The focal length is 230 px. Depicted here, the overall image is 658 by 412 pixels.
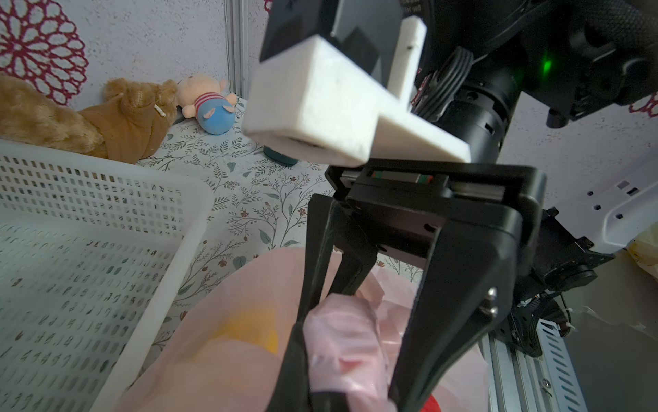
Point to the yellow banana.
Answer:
(249, 328)

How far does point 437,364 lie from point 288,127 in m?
0.086

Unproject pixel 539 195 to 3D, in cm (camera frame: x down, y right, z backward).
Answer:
(-0.3, 8.2, -8.2)

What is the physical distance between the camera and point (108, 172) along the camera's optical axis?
285mm

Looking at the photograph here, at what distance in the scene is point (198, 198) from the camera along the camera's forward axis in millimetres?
292

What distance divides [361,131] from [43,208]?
447 millimetres

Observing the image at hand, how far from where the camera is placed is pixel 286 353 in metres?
0.078

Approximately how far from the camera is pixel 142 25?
451 millimetres

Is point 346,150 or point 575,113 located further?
point 575,113

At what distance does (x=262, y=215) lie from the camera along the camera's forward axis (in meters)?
0.411

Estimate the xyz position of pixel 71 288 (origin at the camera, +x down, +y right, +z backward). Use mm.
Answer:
(96, -294, -279)

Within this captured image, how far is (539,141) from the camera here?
504 mm

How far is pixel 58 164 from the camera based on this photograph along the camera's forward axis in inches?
11.04

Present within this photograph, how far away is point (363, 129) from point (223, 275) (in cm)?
31.8

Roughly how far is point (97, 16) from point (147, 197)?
1.098 ft

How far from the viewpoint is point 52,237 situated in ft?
1.036

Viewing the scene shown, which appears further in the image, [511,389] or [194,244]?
[511,389]

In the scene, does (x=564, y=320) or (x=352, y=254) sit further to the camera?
(x=564, y=320)
